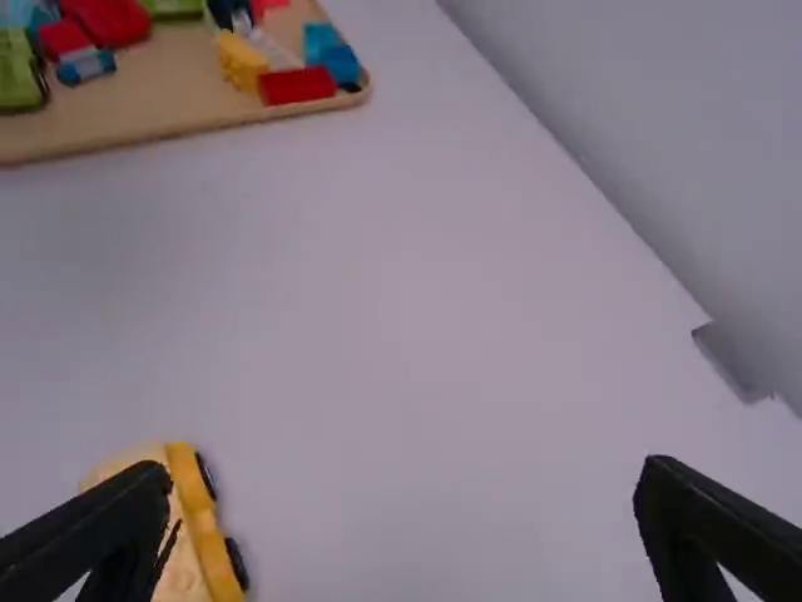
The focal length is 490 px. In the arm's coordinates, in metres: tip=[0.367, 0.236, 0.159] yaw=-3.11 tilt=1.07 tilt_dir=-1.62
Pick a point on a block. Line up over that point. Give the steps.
Block: pixel (313, 82)
Spot straight below the gripper: (352, 590)
Offset right in the image ≈ -0.061 m
Offset up in the image ≈ 0.404 m
Image right, in the arm's axes = (cos(yaw), sin(yaw)) = (cos(-3.11), sin(-3.11)) = (-1.000, -0.032)
Image up, in the arm's axes = (-sin(yaw), cos(yaw)) = (0.032, -1.000)
Move = offset right × image right + offset up × image up = -0.061 × (-1.000, -0.032) + 0.404 × (0.032, -1.000) = (0.074, -0.402) m
Target = tip + move = (0.367, 0.236) + (0.074, -0.402) = (0.441, -0.166) m
Distance to move = √(0.074² + (-0.402)²) = 0.409 m
Already lined up (within 0.02 m)? 0.409 ≥ 0.02, so no
